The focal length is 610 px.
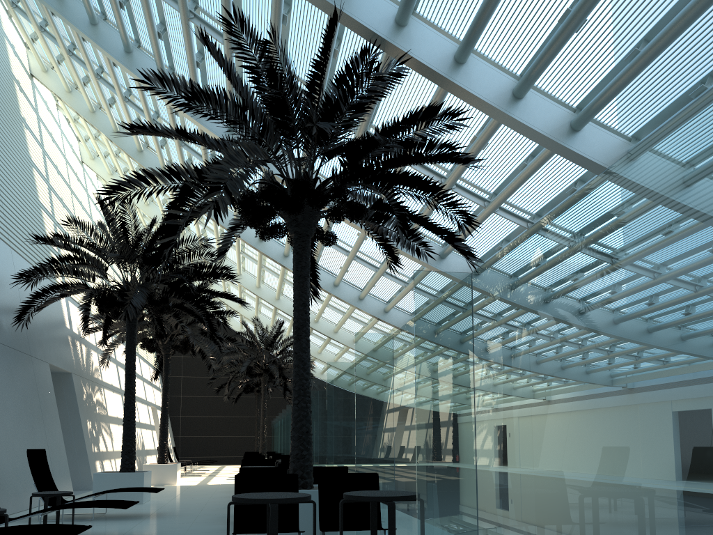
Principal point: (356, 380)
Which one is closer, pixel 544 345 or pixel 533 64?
pixel 544 345

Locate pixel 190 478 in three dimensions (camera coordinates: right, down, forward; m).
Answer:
(-6.02, 3.57, 22.01)

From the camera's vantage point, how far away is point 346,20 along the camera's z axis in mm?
8400

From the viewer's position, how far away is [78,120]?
23222 millimetres

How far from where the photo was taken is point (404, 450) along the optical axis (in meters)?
7.28

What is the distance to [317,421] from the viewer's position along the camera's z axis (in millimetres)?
13325

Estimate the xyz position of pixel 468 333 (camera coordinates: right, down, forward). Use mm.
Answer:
(942, -395, 5086)

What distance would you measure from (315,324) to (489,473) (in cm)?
2204

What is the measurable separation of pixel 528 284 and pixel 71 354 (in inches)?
627

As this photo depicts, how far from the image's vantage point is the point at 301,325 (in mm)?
8244

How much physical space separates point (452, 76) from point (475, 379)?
5.46 meters

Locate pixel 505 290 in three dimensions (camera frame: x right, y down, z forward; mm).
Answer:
(1096, -658, 4453)

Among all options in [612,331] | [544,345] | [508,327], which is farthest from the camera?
[508,327]

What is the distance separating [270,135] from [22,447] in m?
8.20

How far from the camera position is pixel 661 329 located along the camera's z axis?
2763 millimetres

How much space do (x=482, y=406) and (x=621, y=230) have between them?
205 centimetres

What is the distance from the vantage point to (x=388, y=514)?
5.02 meters

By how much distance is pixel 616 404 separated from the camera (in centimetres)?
309

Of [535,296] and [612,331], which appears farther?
[535,296]

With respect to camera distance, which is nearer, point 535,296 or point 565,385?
point 565,385

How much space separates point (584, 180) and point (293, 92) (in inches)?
226

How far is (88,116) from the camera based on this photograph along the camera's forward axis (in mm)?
19556

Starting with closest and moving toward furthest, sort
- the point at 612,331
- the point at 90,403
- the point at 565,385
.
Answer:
the point at 612,331 < the point at 565,385 < the point at 90,403
